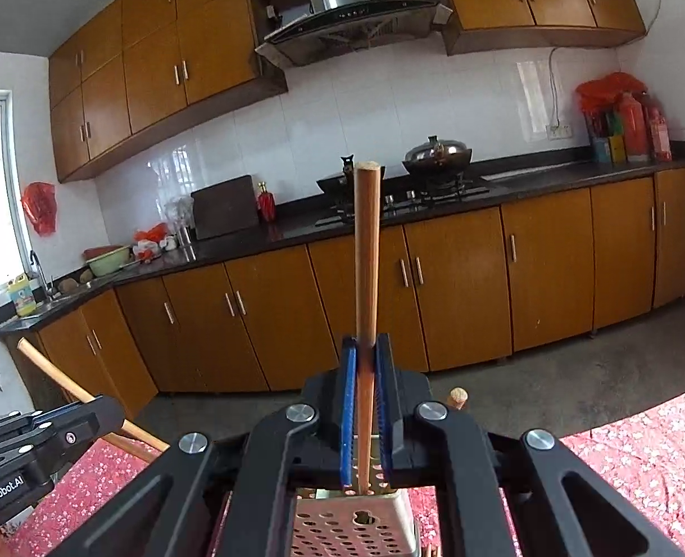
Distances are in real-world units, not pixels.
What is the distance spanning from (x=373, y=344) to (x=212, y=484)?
0.069 metres

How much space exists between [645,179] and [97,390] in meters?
2.718

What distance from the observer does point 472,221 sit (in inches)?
48.48

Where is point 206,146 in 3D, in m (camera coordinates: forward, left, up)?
(1.870, 0.829, 0.774)

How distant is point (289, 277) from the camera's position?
1.410 meters

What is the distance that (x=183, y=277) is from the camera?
1494 mm

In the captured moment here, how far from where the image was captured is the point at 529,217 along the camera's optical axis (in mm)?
1187

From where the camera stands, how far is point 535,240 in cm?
121.2

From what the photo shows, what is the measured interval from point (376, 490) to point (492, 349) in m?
1.374

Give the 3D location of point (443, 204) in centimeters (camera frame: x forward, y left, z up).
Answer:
(125.4, -38.1, 27.7)

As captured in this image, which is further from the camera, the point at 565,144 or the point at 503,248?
the point at 565,144

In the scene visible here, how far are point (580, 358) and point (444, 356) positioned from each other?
0.633 m

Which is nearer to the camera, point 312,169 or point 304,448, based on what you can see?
point 304,448

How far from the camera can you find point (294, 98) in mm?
1705

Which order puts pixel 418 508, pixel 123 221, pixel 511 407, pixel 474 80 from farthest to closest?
pixel 123 221 → pixel 474 80 → pixel 511 407 → pixel 418 508

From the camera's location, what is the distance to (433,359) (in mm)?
1458

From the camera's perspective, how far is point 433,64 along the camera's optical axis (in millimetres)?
1530

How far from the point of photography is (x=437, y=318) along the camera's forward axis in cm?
138.7

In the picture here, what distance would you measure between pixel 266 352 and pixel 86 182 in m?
1.908

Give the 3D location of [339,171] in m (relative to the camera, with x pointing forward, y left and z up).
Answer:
(1.793, 0.019, 0.570)

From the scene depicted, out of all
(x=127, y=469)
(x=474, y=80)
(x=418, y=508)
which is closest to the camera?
(x=418, y=508)

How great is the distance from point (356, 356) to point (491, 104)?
74.03 inches

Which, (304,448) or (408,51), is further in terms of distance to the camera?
(408,51)
